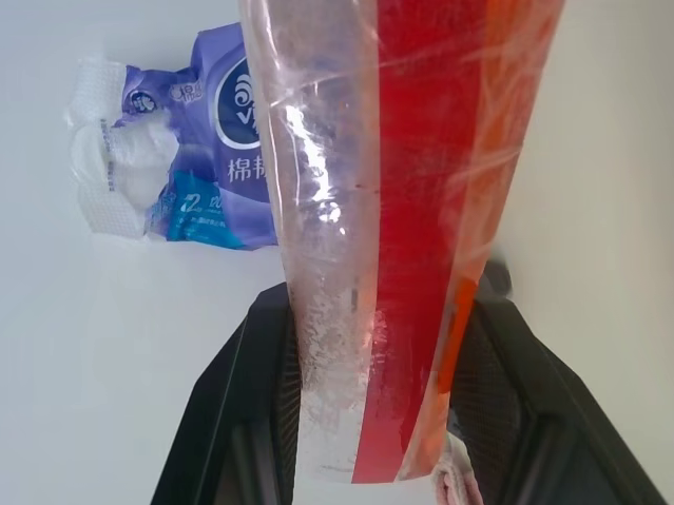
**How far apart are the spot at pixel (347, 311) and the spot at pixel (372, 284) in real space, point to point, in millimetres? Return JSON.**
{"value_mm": 7}

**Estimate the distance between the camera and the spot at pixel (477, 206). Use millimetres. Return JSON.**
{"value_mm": 65}

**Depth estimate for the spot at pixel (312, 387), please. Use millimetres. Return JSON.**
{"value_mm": 85}

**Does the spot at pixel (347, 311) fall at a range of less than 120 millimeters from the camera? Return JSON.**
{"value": true}

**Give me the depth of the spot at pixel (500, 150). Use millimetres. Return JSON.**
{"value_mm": 63}

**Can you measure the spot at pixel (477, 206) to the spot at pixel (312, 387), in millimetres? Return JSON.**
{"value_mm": 48}

